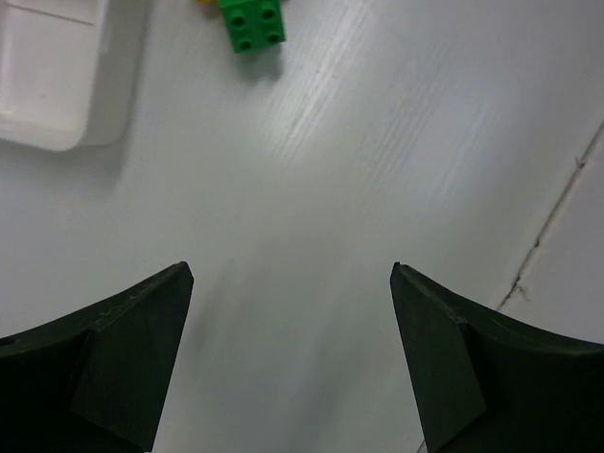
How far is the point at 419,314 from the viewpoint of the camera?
0.371 feet

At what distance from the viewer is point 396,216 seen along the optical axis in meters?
0.260

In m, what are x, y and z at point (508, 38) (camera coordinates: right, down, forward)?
(0.139, -0.127, 0.249)

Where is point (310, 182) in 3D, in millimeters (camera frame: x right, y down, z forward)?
(6, -30, 257)

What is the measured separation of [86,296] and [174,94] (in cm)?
15.2

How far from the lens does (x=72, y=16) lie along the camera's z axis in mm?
241

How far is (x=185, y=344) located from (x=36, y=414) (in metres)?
0.211

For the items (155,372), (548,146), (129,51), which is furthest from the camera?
(548,146)

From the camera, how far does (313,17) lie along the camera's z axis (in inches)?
9.69

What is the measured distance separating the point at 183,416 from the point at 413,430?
17.0cm

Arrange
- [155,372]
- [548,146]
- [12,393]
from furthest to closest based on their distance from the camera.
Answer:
[548,146]
[155,372]
[12,393]

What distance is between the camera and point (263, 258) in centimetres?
26.2

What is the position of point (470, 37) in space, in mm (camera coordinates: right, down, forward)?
(113, -127, 249)

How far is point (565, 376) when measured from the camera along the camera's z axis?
0.165 feet

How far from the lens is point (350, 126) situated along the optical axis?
0.253 meters

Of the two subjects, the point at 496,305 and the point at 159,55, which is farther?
the point at 496,305

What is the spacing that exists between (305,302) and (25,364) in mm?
210

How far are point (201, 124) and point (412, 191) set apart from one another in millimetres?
150

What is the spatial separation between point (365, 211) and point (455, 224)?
0.064m

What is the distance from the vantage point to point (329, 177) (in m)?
0.257

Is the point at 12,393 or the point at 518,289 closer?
the point at 12,393

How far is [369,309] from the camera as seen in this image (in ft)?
0.874

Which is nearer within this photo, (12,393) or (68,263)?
(12,393)
